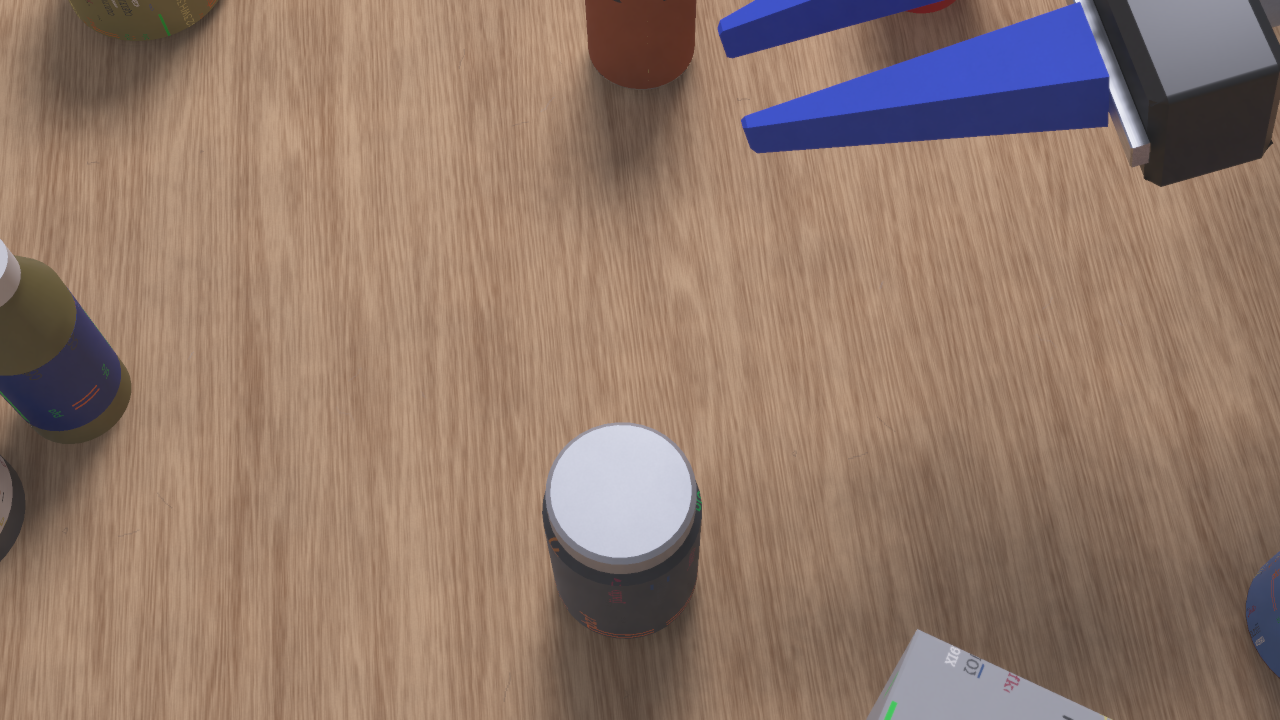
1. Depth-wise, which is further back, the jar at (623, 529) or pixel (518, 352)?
pixel (518, 352)
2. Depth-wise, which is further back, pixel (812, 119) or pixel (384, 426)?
pixel (384, 426)
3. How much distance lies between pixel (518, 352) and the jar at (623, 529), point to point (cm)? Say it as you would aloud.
sixteen centimetres
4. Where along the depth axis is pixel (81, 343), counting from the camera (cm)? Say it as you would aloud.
sixty-three centimetres
